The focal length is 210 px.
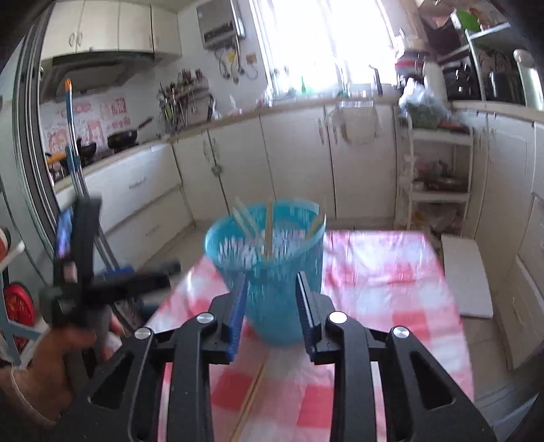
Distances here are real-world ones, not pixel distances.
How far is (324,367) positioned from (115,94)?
7.282 feet

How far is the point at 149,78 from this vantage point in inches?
56.28

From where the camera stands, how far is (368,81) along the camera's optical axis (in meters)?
1.179

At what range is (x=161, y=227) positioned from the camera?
51.88 inches

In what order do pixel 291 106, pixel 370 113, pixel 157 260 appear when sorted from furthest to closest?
pixel 157 260 > pixel 291 106 > pixel 370 113

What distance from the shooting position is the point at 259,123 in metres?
1.081

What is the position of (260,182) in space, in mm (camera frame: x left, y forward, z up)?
(71, 1276, 281)

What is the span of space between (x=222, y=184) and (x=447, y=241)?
1.308 m

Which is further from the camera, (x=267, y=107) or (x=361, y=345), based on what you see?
(x=267, y=107)

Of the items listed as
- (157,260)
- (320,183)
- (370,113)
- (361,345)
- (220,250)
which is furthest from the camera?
(157,260)

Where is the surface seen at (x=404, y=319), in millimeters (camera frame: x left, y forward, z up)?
(-188, 233, -130)

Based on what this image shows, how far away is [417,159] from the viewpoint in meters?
0.842

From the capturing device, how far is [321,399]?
0.554ft

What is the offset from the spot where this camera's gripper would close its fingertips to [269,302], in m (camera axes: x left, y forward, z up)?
(0.003, 0.063, -0.036)

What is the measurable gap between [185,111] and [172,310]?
5.945 feet

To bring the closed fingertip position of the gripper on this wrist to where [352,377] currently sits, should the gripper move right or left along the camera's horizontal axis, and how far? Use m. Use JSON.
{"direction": "right", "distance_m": 0.023}

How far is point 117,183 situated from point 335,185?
1.247 m

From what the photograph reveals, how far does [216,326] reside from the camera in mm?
78

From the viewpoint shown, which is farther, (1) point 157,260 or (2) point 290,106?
(1) point 157,260

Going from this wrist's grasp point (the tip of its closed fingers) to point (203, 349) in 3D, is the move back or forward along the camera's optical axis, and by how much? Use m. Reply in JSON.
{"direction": "back", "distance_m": 0.064}

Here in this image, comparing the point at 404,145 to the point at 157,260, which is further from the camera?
the point at 157,260

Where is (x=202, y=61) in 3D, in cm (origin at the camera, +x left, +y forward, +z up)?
(62.7, 137.0, 150.1)

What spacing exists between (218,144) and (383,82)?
4.325ft

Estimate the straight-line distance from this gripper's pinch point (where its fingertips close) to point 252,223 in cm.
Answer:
14.4

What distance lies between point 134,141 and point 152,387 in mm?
1701

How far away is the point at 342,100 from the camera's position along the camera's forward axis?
871 millimetres

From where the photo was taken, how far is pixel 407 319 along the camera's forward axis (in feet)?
0.755
